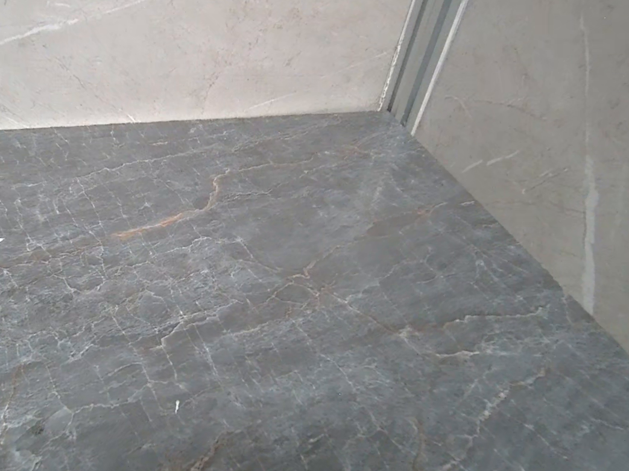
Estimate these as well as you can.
The range from the camera to point (24, 128) is 344mm.
Relative to the camera, point (247, 239) sits at a depth of 292mm.
Point (356, 2) has a depth from the camera of 454mm.
